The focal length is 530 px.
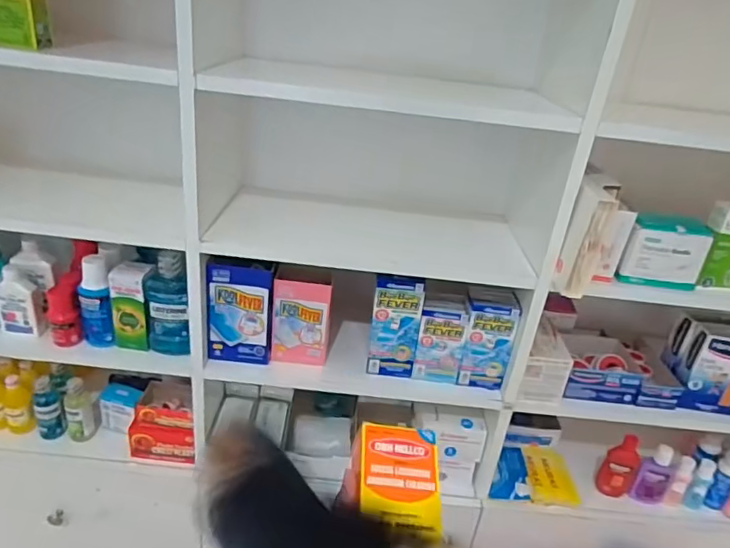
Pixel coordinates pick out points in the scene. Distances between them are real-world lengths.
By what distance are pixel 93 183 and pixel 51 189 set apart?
71 millimetres

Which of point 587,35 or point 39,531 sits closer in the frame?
point 587,35

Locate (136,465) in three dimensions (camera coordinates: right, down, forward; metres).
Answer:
(-0.389, 0.325, 0.905)

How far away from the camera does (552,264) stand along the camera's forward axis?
0.72 meters

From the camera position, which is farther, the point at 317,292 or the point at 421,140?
the point at 421,140

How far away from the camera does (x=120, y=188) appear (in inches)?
39.73

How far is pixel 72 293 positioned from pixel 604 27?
81.1 cm

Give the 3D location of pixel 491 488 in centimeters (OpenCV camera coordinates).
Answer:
(22.0, 37.3, 92.4)

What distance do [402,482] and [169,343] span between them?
0.60m

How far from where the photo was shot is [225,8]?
32.95 inches

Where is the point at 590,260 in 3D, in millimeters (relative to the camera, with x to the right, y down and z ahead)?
(286, -17, 676)

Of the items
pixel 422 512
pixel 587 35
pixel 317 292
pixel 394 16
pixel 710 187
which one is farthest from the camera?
pixel 710 187

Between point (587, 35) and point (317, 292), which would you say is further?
point (317, 292)

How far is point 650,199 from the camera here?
3.472 ft

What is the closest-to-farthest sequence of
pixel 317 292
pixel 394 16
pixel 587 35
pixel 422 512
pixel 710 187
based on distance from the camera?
pixel 422 512 < pixel 587 35 < pixel 317 292 < pixel 394 16 < pixel 710 187

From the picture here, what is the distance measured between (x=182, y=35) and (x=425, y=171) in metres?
0.45

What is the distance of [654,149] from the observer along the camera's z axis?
1036mm

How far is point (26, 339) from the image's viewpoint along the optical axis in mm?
854

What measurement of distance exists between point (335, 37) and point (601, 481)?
91.6 centimetres

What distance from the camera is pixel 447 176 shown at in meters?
0.92

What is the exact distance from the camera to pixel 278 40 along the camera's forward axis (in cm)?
89.5

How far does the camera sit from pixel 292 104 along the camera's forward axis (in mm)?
892

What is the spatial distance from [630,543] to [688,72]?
0.86 meters
